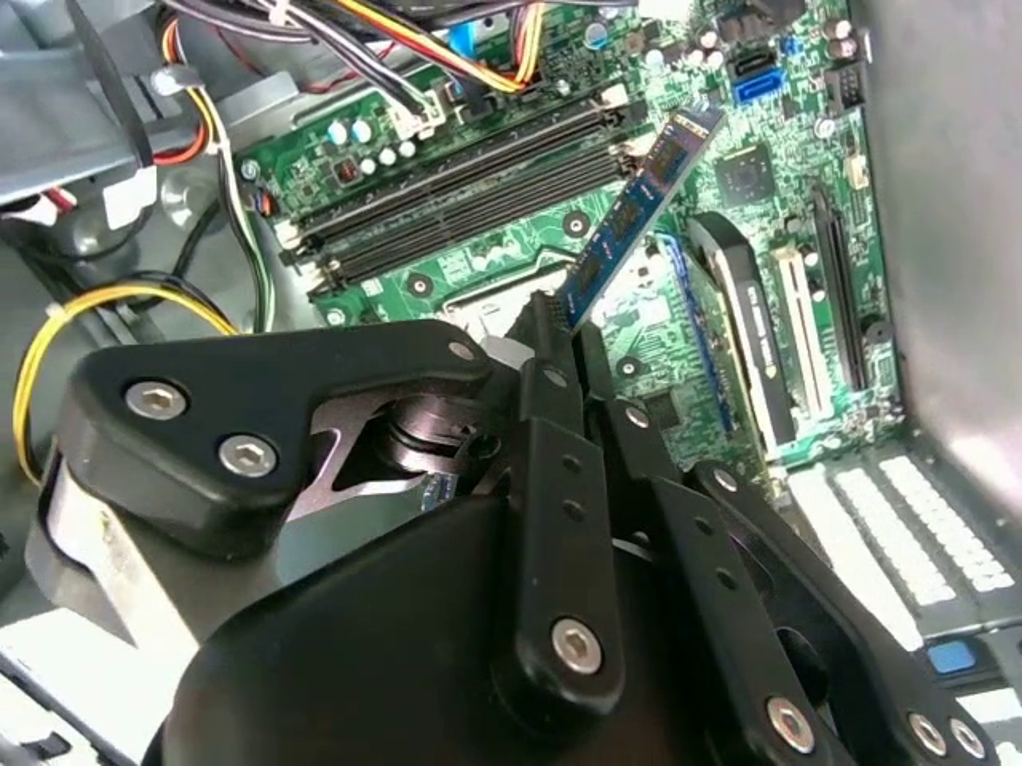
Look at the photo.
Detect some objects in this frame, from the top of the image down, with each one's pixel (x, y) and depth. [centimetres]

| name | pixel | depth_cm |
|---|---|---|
| yellow cable | [526, 72] | 21.6 |
| yellow cable | [505, 85] | 21.8 |
| green motherboard | [481, 206] | 26.5 |

